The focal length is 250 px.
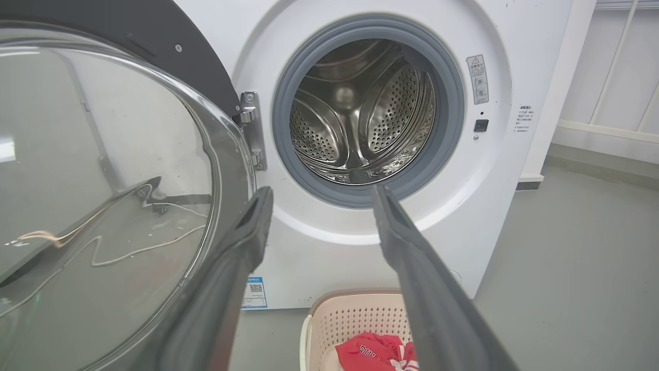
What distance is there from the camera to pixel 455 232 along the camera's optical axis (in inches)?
21.48

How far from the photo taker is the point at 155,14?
0.247 m

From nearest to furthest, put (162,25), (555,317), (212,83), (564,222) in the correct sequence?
(162,25) < (212,83) < (555,317) < (564,222)

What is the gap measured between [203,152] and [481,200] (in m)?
0.510

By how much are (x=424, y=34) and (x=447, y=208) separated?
33.3 centimetres

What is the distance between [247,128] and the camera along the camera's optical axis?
0.441 metres

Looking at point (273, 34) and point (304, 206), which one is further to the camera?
point (304, 206)

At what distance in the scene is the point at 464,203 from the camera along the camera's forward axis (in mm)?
512

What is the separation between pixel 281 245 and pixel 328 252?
103mm

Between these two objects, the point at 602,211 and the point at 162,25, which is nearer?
the point at 162,25

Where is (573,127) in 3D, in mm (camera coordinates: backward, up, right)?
(-1536, 325, 1558)

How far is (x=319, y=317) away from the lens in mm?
517

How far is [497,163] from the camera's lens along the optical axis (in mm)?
473

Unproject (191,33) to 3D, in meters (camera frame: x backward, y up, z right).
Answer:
(-0.287, 0.167, -0.156)

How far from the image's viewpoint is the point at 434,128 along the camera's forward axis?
491 mm

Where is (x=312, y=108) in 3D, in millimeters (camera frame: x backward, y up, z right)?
(-811, 221, -46)

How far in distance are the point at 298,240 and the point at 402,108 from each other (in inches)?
21.37

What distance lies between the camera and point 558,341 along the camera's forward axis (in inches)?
22.41

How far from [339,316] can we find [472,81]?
0.533m

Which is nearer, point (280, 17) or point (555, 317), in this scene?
point (280, 17)

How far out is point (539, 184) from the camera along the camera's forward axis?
3.996 ft

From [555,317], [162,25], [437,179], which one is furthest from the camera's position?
[555,317]

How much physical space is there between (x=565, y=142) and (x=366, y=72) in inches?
65.51
